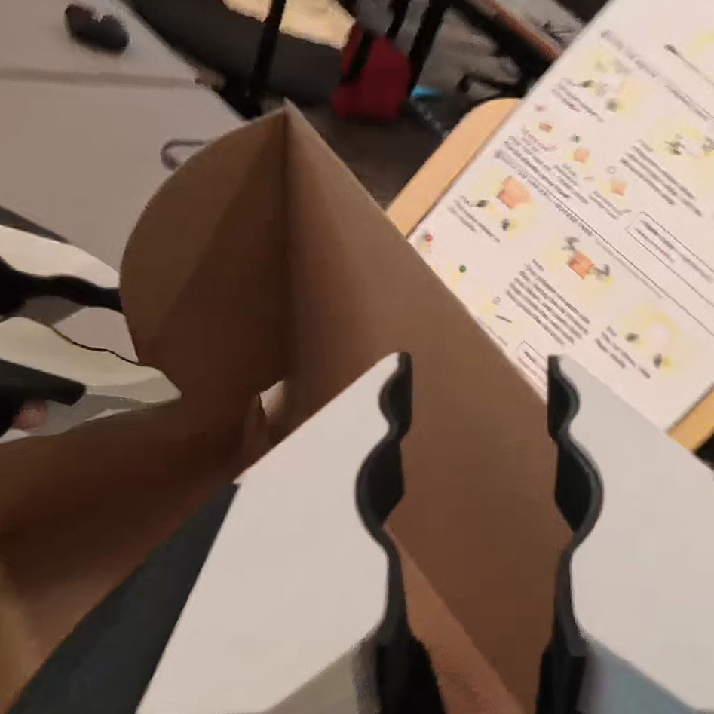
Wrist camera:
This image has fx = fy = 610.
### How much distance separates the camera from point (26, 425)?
32.0 cm

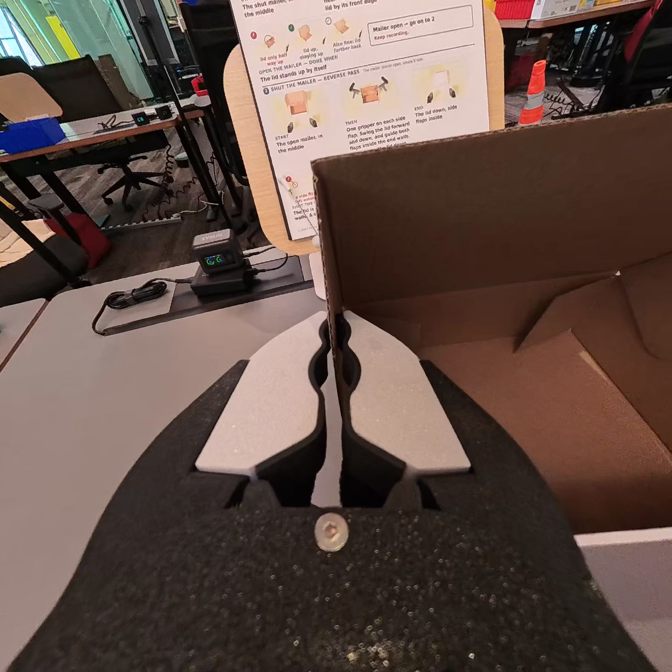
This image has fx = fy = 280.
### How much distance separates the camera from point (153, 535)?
5.2 cm

